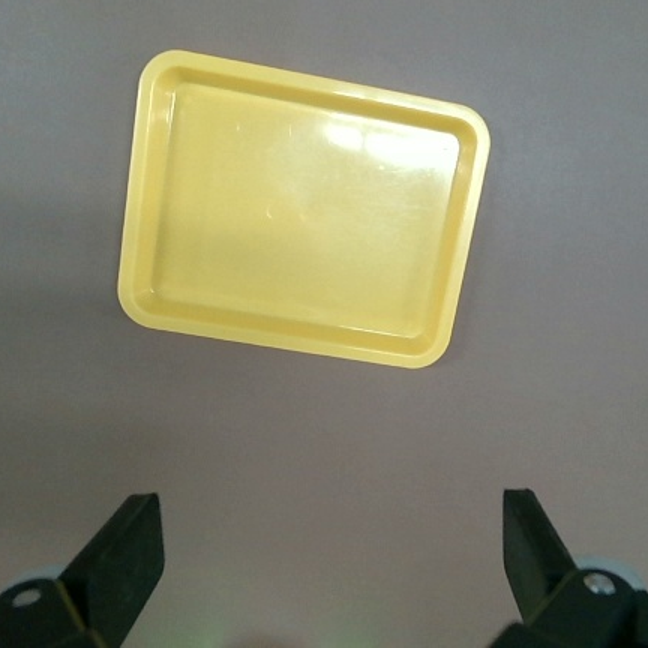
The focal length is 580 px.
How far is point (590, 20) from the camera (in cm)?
56.3
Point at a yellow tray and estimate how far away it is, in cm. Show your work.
Location: (300, 207)
Endpoints: (128, 182), (470, 245)
Size in pixels = √((470 - 128)² + (245 - 182)²) = 348 px
True size ≈ 33.7 cm
Distance = focal length × true size / size in pixels = 580 × 33.7 / 348 = 56.2 cm
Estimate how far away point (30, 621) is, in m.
0.10
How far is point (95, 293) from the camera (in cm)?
59.1
